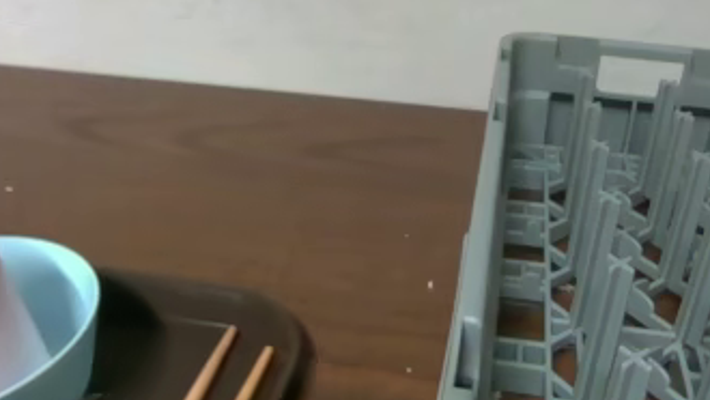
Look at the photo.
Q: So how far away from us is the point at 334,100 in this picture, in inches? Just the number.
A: 24.4
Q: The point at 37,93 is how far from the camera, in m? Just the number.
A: 0.628
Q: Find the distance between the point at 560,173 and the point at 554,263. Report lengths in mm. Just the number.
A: 107
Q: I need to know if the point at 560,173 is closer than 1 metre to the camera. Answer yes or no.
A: Yes.
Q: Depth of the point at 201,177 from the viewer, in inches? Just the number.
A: 19.8
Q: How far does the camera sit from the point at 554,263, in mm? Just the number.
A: 396
